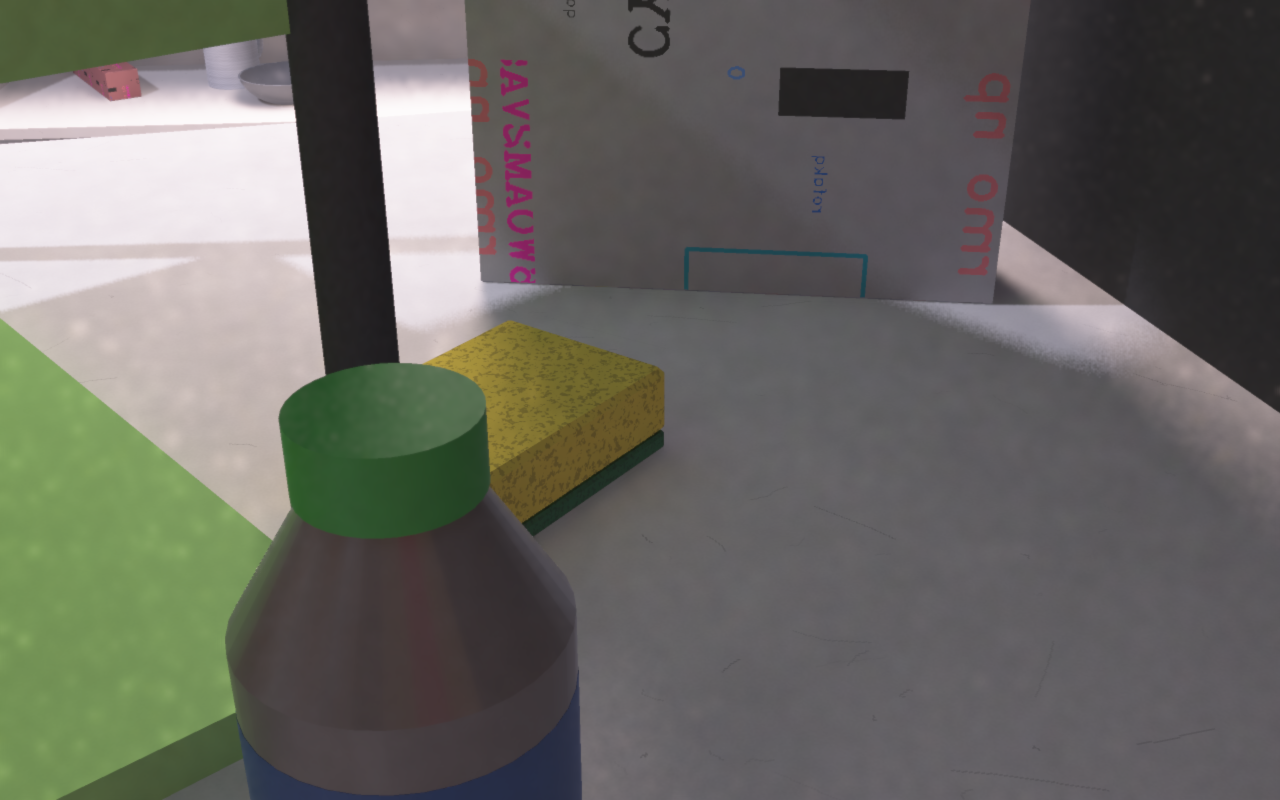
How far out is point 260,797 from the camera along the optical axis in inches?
8.48

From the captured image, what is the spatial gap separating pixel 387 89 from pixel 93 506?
1.643m

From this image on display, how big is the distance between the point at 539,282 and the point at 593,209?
39 millimetres

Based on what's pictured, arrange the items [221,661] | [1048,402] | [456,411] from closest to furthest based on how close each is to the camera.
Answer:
[456,411] → [221,661] → [1048,402]

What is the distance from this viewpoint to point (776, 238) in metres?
0.537

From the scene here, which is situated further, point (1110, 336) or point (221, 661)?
point (1110, 336)

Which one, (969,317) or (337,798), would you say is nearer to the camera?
(337,798)

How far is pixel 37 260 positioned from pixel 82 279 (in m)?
0.033

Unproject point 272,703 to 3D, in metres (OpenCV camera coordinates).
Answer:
(-0.053, 0.044, 0.201)

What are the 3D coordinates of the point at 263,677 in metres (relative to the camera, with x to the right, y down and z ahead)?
(-0.055, 0.040, 0.203)

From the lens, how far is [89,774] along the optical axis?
29.0 cm

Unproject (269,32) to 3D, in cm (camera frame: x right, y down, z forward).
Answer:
(-6.9, -6.8, 25.8)

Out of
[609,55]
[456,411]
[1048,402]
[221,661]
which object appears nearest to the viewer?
[456,411]

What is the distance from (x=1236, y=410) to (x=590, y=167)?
246 mm

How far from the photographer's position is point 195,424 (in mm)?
454

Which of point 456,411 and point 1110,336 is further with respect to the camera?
point 1110,336

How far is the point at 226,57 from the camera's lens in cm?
192.5

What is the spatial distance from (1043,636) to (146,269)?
393 mm

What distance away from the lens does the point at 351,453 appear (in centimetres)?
19.2

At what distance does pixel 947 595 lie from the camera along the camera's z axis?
369 mm

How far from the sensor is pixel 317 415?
0.201 metres

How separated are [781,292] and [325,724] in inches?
14.75

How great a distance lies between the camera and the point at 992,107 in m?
0.505
